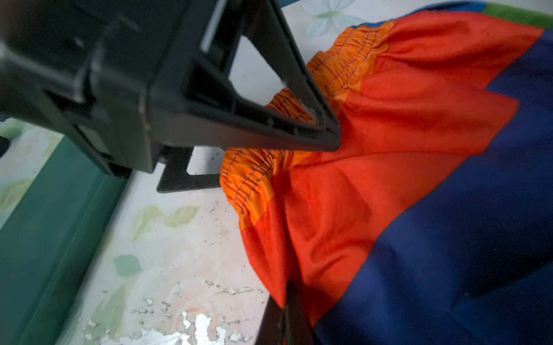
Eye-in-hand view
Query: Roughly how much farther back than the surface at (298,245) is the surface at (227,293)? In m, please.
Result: 0.028 meters.
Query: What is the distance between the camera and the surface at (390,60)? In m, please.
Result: 0.128 meters.
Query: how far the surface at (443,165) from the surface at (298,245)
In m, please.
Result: 0.093 meters.
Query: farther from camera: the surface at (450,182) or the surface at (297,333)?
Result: The surface at (450,182).
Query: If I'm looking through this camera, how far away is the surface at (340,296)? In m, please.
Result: 0.103 meters.
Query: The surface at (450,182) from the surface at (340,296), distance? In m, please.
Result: 0.083 meters.
